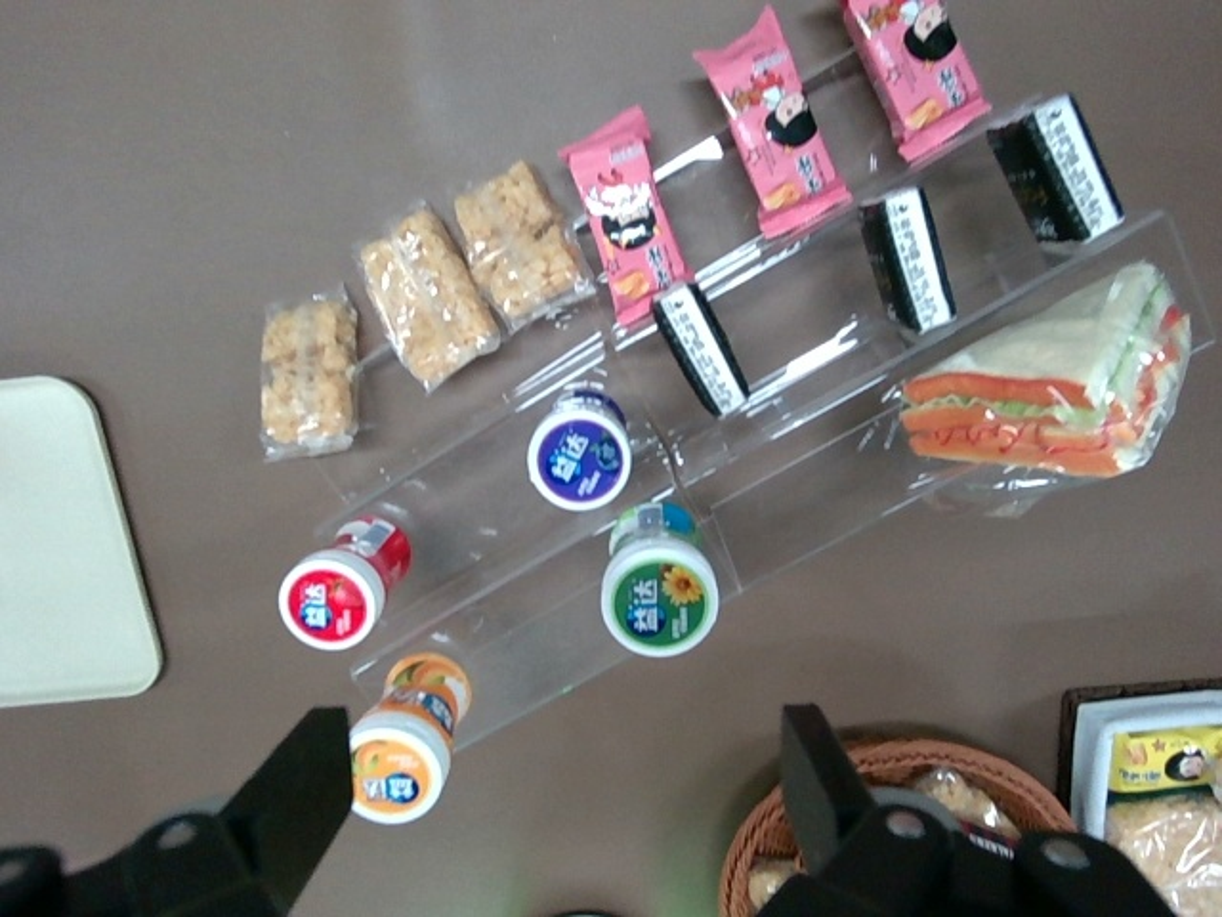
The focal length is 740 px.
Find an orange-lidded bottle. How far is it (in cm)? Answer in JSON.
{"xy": [405, 747], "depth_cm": 36.1}
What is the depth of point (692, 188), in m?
0.514
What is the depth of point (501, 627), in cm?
59.8
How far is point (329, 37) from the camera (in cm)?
49.7
